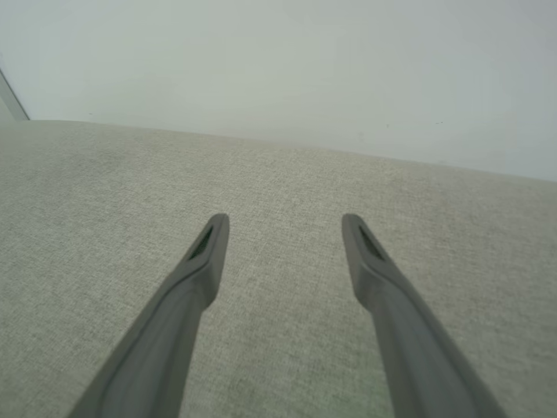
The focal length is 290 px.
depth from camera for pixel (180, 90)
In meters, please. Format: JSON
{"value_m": 0.538}
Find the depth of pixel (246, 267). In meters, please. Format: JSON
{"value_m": 0.174}
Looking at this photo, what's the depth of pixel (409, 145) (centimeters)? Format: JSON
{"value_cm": 44.3}
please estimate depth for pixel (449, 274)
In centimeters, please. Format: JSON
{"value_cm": 16.3}
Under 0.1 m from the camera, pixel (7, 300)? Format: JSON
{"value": false}
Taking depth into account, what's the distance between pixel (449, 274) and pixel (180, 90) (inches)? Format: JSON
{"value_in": 21.4}
